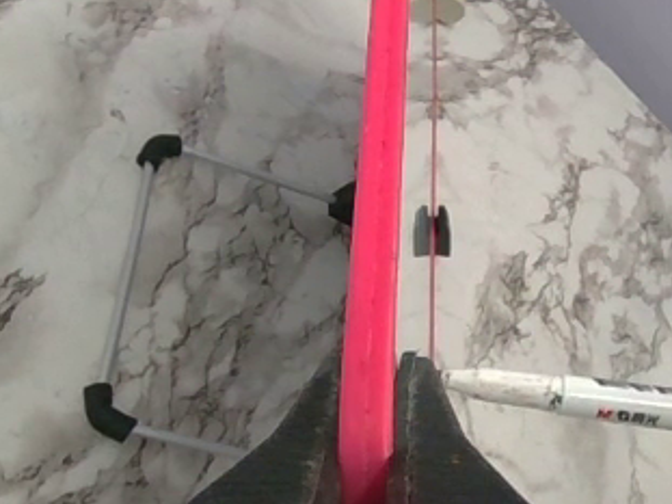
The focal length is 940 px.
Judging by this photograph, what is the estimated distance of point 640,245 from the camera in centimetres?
66.9

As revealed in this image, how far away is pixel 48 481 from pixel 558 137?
464 millimetres

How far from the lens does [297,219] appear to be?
48.7 centimetres

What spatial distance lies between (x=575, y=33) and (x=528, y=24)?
0.065 meters

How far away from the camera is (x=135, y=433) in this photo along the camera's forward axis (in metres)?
0.374

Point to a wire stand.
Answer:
(191, 282)

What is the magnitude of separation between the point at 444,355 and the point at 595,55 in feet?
1.477

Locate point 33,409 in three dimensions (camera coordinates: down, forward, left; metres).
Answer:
(0.059, 0.357, 0.111)

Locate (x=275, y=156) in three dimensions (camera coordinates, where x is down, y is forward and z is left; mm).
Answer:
(-50, 503, 31)

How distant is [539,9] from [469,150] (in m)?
0.235

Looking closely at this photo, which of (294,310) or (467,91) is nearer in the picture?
(294,310)

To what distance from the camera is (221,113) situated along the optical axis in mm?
498

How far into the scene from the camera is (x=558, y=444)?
50.5 centimetres

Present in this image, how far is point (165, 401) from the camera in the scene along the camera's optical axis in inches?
15.32

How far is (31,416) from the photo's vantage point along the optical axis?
35.7 centimetres

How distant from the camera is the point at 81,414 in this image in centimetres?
36.7

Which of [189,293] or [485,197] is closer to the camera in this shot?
[189,293]

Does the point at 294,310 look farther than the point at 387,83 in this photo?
Yes
